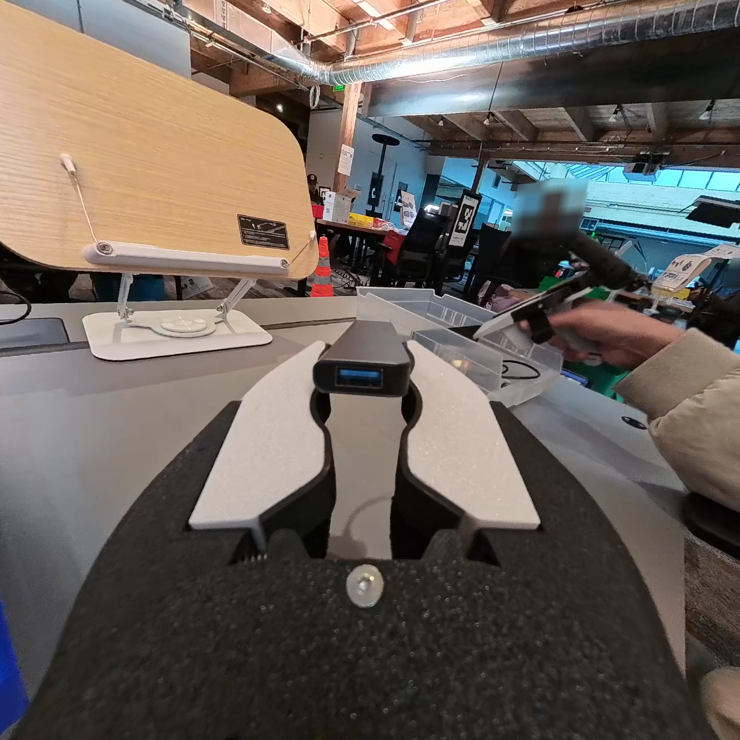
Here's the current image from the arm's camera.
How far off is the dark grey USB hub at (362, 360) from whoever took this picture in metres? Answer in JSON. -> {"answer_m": 0.086}
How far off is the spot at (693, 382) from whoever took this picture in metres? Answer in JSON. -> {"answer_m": 0.314}
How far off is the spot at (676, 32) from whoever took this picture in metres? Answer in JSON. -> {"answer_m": 2.434}
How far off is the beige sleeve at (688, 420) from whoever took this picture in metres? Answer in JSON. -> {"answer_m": 0.301}
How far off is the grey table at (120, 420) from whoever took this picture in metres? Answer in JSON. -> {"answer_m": 0.285}
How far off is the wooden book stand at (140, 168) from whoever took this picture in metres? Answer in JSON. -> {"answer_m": 0.337}
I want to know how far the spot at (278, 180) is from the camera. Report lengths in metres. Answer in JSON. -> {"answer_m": 0.449}
